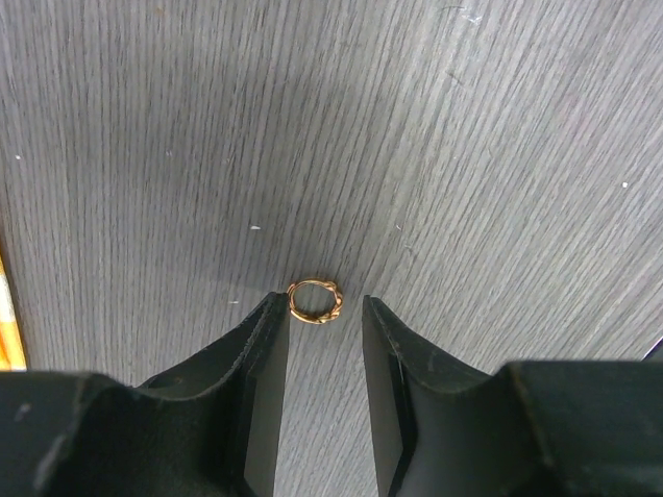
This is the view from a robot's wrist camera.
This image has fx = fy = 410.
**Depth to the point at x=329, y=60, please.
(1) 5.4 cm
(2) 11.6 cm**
(2)

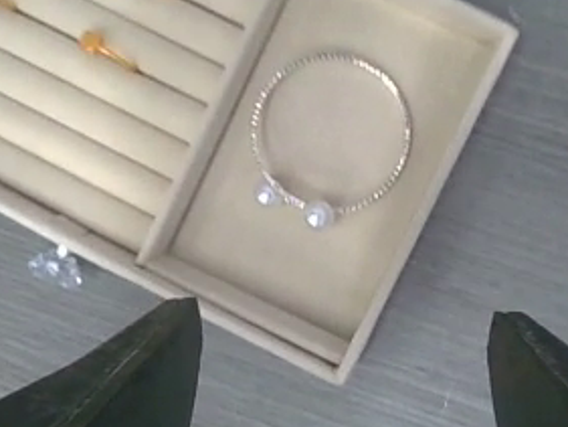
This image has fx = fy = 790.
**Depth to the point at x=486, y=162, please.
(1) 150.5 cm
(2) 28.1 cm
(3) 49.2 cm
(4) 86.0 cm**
(2)

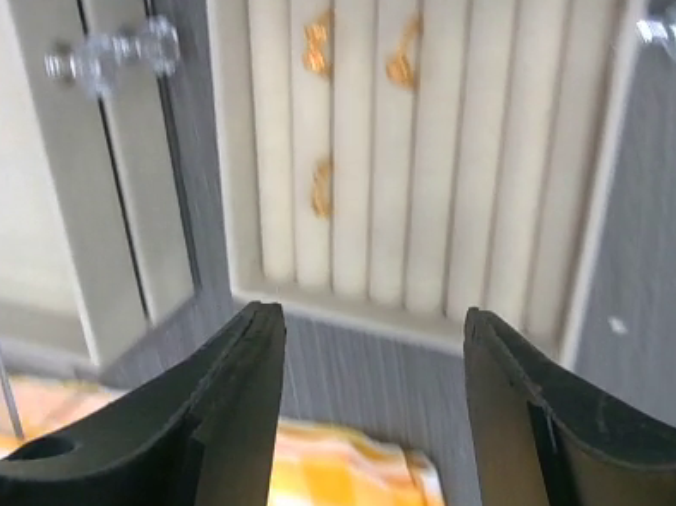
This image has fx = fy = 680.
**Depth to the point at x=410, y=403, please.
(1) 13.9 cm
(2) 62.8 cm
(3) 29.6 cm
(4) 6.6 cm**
(3)

